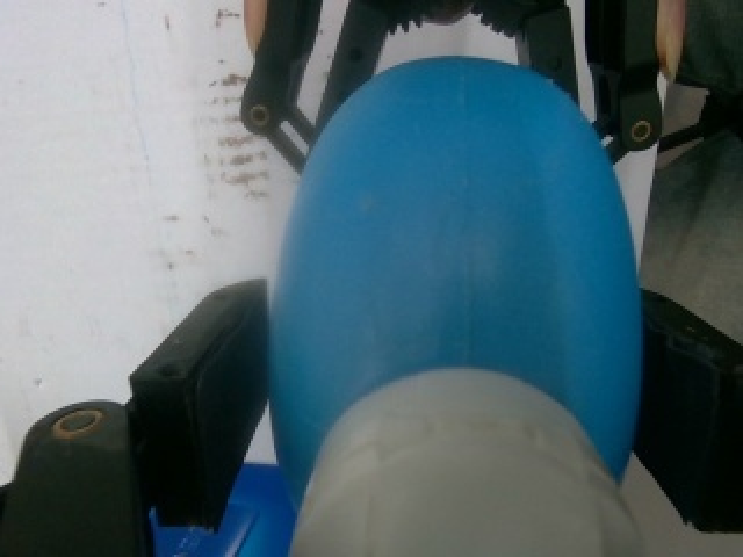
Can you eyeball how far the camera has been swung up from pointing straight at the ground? about 19 degrees
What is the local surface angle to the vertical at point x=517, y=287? about 62 degrees
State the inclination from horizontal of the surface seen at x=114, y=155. about 0 degrees
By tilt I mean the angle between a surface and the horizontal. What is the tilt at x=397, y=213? about 30 degrees
